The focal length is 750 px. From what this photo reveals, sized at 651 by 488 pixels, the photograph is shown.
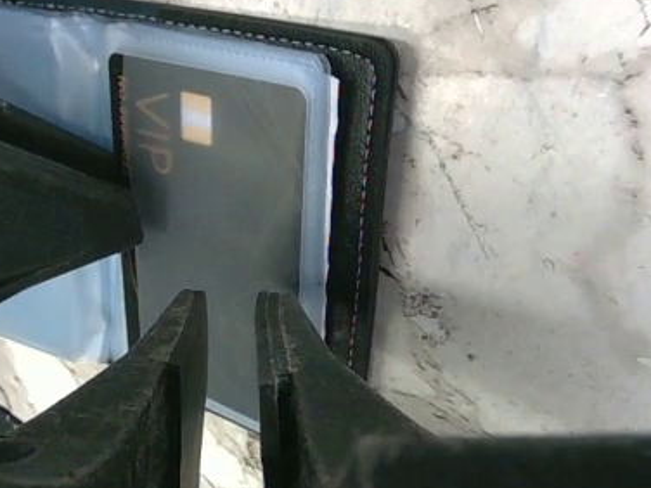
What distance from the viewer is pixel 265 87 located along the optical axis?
0.154 metres

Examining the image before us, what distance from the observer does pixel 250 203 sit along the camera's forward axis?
16.7cm

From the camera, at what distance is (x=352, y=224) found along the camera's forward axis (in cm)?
15.7

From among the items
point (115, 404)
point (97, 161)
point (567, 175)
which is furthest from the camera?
point (97, 161)

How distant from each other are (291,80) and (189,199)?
0.043 m

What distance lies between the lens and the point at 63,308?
21.2 cm

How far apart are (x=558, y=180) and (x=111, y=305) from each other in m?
0.122

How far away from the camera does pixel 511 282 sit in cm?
15.3

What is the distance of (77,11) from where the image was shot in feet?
0.571

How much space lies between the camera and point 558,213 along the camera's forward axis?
14.4 cm

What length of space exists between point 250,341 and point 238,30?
75 mm

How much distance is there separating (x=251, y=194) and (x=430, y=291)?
4.4 cm

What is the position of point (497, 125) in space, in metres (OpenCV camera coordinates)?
(0.032, -0.022, 0.143)

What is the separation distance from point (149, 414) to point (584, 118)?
92 mm

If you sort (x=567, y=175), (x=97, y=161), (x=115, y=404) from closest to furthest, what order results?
1. (x=115, y=404)
2. (x=567, y=175)
3. (x=97, y=161)

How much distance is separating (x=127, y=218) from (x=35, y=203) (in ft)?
0.071

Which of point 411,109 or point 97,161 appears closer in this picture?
point 411,109

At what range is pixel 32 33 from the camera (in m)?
0.180

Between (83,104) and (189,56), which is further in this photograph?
(83,104)

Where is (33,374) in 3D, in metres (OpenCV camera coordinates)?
(-0.096, 0.043, 0.241)

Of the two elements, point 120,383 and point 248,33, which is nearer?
point 120,383

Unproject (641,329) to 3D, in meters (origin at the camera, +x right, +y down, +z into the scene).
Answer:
(0.058, 0.016, 0.145)

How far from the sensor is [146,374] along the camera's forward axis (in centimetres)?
9.8
